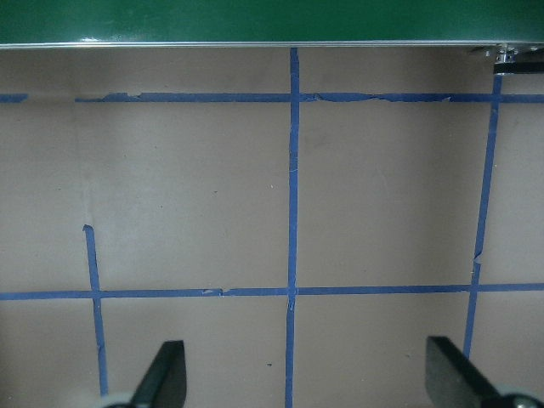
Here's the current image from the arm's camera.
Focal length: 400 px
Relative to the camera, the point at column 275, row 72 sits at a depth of 0.452 m.
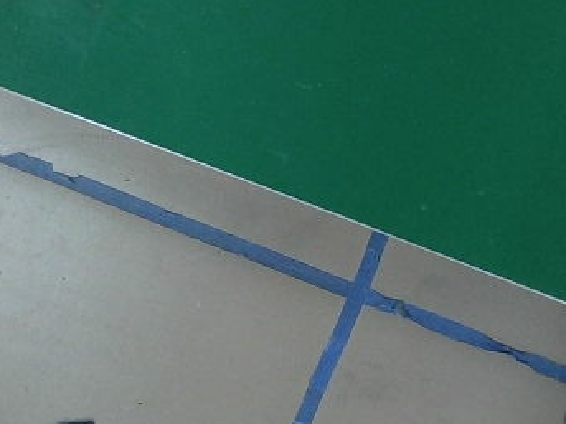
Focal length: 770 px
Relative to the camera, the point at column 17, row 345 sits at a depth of 0.460 m.
